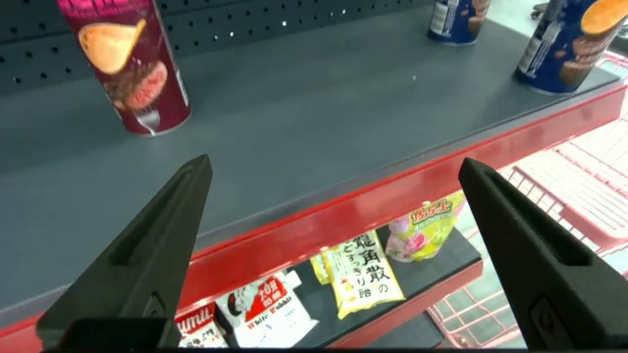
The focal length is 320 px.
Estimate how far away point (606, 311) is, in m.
0.067
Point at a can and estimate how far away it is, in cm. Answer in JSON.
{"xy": [116, 25], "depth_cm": 24.0}
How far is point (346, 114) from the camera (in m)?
0.323
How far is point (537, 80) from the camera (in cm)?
34.4
